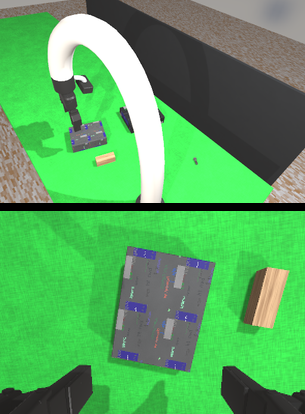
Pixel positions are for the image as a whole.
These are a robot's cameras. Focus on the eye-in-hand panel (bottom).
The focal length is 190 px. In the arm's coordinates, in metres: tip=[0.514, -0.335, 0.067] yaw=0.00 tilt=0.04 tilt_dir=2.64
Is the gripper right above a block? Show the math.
Block: at (266, 297)
Spot straight below the gripper: (159, 350)
Offset right in the picture ≈ 0.119 m
Offset up in the picture ≈ 0.059 m
Picture right, in the arm's axes = (cos(yaw), sin(yaw)) = (cos(0.00), sin(0.00)) = (1.000, 0.000)
Picture up, in the arm's axes = (-sin(yaw), cos(yaw)) = (0.000, 1.000)
Move = offset right × picture right + offset up × picture up = 0.119 × (1.000, 0.000) + 0.059 × (0.000, 1.000) = (0.119, 0.059) m
New position = tip + move = (0.514, -0.335) + (0.119, 0.059) = (0.633, -0.276) m
Length of the move = √(0.119² + 0.059²) = 0.133 m
Lined up (within 0.02 m)? 0.133 ≥ 0.02, so no
